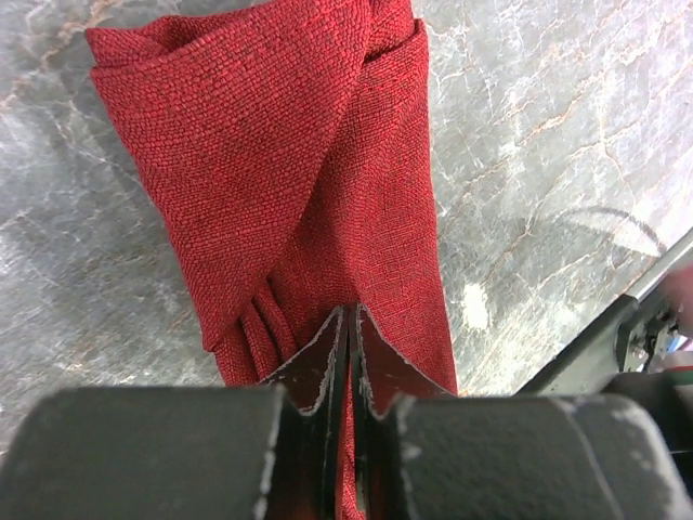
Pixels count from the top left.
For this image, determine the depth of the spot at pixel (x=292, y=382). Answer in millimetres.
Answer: 82 mm.
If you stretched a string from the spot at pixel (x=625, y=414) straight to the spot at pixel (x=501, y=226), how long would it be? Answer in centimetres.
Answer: 17.9 cm.
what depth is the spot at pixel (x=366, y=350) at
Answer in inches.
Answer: 4.0 in.
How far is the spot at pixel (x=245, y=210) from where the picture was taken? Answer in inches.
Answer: 4.4 in.
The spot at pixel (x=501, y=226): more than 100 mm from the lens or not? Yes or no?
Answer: Yes.
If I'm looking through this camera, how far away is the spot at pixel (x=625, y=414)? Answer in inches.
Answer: 1.3 in.
